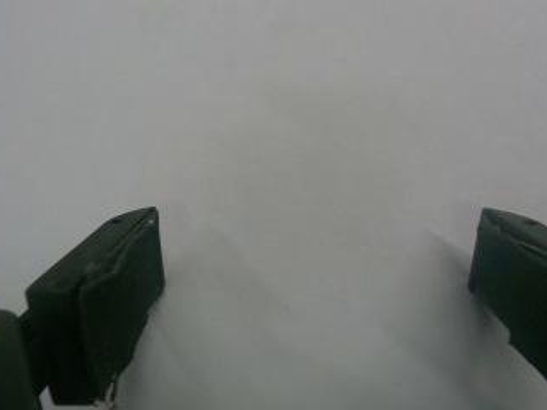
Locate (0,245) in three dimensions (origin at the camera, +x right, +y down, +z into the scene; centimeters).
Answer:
(-8.1, 1.2, 11.2)

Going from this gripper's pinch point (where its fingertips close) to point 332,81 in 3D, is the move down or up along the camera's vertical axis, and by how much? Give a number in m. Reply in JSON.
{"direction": "up", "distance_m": 0.053}

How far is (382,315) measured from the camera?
3.91 inches

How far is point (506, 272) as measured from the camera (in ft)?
0.244

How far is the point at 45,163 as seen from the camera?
0.125m

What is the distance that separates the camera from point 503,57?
14.2cm

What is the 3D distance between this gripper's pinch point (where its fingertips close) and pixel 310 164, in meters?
0.022

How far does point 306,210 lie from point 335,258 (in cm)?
1.7

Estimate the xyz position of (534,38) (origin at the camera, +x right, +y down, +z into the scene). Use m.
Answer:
(0.106, -0.068, 0.146)

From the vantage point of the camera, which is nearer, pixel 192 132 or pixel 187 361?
pixel 187 361

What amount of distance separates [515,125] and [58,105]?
0.534 feet

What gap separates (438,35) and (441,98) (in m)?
0.035

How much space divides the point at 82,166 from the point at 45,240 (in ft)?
0.087

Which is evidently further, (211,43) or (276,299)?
(211,43)

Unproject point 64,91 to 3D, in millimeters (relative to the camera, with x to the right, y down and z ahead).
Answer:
(-78, -42, 140)

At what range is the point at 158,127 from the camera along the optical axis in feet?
0.429

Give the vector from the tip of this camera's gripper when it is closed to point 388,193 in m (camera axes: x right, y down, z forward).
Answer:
(0.024, -0.010, 0.004)

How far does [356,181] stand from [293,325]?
49mm

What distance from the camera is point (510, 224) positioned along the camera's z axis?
0.075m

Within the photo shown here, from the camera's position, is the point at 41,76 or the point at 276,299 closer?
the point at 276,299

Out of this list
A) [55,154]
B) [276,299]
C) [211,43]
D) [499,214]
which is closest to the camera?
[499,214]

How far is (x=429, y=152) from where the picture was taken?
122 millimetres

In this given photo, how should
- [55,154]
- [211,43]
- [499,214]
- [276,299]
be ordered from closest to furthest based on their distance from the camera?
[499,214]
[276,299]
[55,154]
[211,43]

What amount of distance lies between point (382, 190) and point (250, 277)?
0.049 m

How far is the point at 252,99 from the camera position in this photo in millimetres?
136

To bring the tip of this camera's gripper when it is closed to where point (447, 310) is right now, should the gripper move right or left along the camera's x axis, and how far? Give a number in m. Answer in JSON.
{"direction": "right", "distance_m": 0.035}

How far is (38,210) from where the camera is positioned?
0.117m
